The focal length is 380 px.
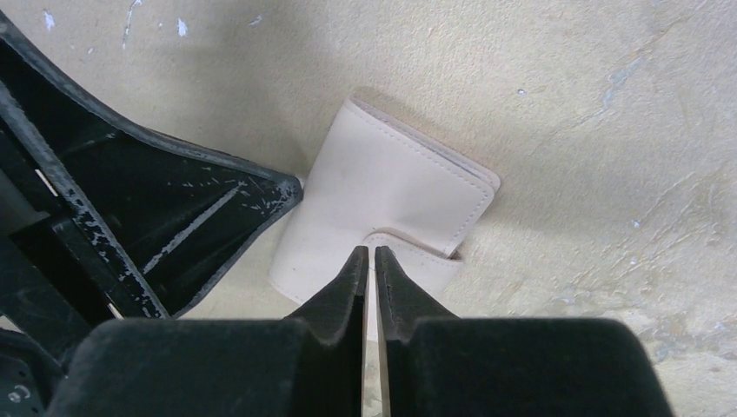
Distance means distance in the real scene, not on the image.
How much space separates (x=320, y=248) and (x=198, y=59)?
0.106 metres

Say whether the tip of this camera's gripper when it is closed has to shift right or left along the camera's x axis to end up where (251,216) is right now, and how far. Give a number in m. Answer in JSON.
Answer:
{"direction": "left", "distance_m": 0.049}

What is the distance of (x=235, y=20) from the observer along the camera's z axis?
0.165 m

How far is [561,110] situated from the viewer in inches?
6.09

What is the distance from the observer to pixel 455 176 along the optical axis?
16.4 centimetres

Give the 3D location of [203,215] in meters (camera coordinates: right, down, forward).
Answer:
(-0.062, 0.000, 0.135)

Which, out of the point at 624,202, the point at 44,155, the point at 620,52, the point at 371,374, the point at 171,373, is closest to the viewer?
the point at 171,373

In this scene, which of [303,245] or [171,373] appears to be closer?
[171,373]

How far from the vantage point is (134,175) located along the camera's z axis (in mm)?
114

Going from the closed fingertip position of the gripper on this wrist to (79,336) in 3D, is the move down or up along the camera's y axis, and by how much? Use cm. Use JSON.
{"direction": "down", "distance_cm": 1.7}

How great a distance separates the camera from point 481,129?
0.537 feet

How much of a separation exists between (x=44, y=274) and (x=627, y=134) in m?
0.200

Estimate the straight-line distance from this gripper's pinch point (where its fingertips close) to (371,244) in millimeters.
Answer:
29

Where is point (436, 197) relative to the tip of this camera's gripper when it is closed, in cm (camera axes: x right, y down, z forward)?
(2.9, -2.3, 1.8)

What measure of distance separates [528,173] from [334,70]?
0.097 meters

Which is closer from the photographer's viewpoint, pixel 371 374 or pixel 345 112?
pixel 345 112

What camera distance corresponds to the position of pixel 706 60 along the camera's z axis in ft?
0.455

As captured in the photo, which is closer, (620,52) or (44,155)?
(44,155)

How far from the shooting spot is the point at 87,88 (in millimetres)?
192

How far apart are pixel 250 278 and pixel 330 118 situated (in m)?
0.108

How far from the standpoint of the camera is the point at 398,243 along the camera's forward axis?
17.5 centimetres

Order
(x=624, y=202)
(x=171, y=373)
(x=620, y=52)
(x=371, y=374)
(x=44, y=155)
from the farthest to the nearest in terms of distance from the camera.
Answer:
(x=371, y=374) > (x=624, y=202) > (x=620, y=52) > (x=44, y=155) > (x=171, y=373)

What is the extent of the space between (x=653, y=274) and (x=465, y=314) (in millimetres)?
90

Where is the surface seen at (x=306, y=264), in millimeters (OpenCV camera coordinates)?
(-36, 26, 196)

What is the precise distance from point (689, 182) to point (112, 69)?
0.885ft

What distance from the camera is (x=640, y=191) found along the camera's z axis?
161 mm

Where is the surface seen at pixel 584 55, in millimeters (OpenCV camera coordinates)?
(81, -62, 145)
